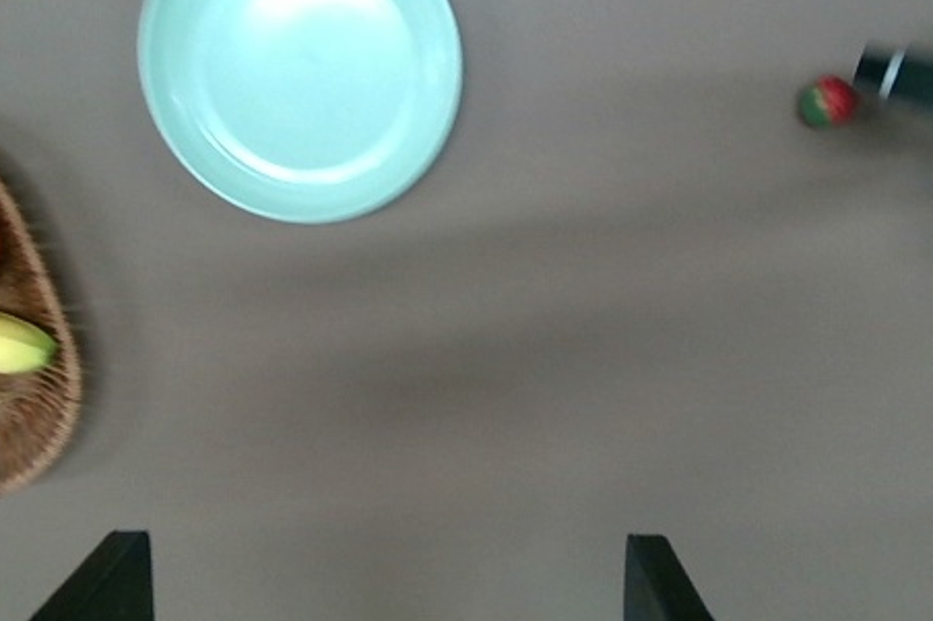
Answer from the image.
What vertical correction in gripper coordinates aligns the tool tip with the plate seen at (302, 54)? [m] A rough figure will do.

It's 0.16 m up.

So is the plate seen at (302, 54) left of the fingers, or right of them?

Looks like left.

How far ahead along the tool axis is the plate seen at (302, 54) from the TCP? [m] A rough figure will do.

0.36 m more.

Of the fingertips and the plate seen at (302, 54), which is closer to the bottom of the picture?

The fingertips are closer to the bottom edge than the plate seen at (302, 54).

